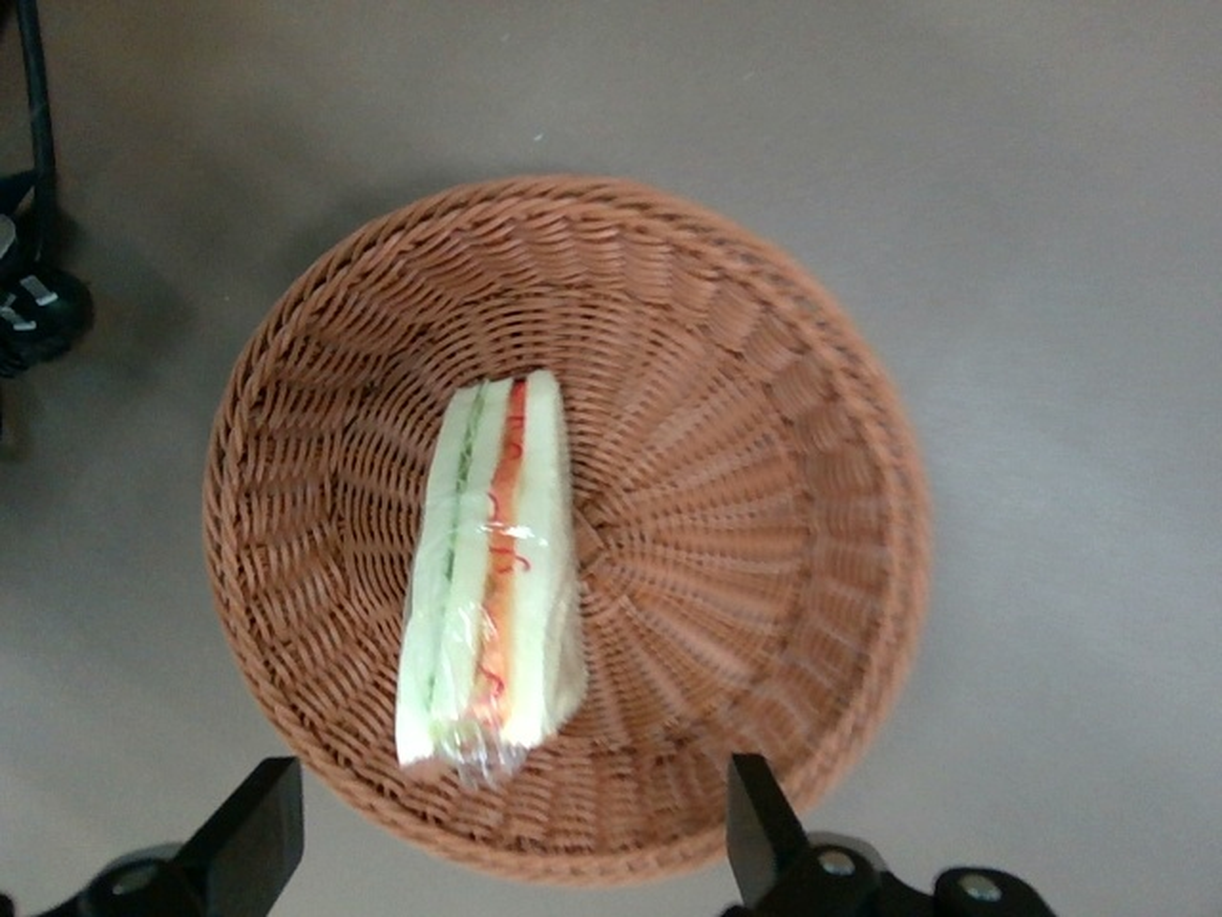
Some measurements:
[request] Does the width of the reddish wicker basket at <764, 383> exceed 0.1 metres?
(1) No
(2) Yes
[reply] 2
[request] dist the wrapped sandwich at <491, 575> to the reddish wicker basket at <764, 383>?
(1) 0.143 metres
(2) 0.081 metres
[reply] 1
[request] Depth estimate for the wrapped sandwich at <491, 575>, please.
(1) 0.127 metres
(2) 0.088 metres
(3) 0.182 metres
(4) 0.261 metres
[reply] 4
